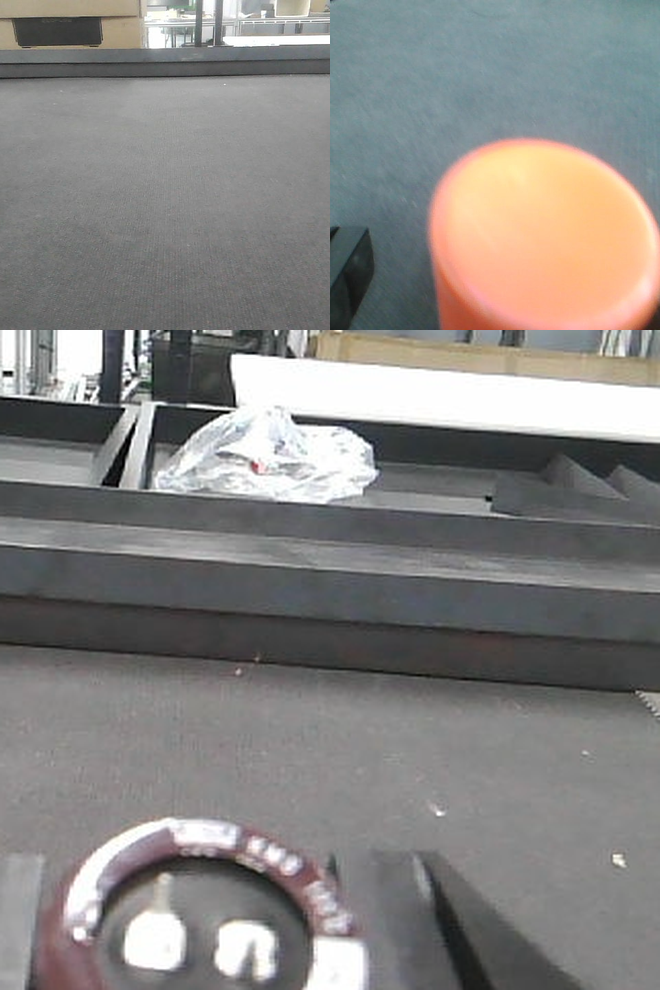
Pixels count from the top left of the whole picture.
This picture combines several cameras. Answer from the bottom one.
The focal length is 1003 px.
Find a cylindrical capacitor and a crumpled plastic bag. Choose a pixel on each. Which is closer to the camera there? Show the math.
Cylindrical capacitor: at (203, 955), depth ≈ 9.2 cm
Crumpled plastic bag: at (265, 454), depth ≈ 141.3 cm
Compare the depths: 9.2 < 141.3
Closer to the camera: cylindrical capacitor
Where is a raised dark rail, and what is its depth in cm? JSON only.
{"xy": [187, 581], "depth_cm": 70.3}
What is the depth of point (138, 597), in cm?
70.9
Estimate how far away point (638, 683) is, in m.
0.74
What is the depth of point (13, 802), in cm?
55.4
